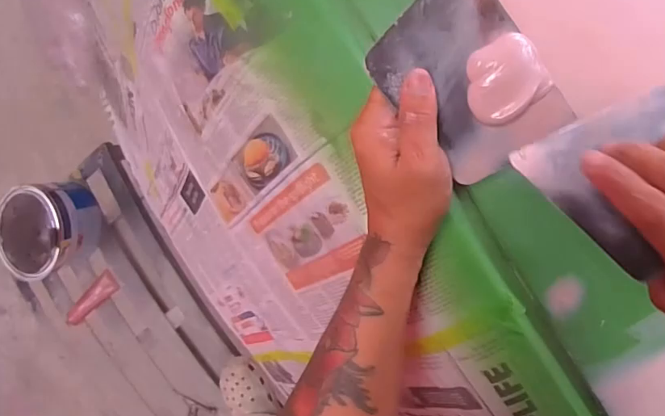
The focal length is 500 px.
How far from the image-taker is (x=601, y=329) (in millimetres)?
372

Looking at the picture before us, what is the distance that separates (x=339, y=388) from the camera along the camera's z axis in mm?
306

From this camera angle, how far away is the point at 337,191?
40.3 centimetres

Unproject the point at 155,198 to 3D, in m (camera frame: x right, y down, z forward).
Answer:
(-0.322, -0.015, 0.854)

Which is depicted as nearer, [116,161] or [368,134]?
[368,134]

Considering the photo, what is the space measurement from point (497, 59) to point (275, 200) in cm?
25.6

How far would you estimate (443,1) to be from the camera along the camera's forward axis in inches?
11.16

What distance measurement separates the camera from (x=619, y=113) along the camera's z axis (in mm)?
255

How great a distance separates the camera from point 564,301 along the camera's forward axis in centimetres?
37.2

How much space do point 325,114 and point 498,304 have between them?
20.3 centimetres

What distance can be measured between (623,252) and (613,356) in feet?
0.732

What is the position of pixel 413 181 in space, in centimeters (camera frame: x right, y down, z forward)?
(4.9, -1.6, 29.9)

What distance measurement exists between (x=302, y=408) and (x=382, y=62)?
225 mm

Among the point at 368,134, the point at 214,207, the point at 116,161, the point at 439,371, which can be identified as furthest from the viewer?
the point at 116,161

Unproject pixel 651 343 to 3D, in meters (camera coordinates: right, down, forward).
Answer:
(0.285, 0.129, 0.377)

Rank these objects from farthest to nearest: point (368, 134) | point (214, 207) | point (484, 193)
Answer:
point (214, 207)
point (484, 193)
point (368, 134)

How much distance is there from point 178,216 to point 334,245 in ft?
1.432

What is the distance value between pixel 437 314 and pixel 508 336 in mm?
62

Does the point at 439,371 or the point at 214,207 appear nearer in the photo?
the point at 439,371

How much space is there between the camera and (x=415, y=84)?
296mm

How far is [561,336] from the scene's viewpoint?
1.233ft

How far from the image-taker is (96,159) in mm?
1019

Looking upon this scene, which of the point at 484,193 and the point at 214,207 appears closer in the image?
the point at 484,193
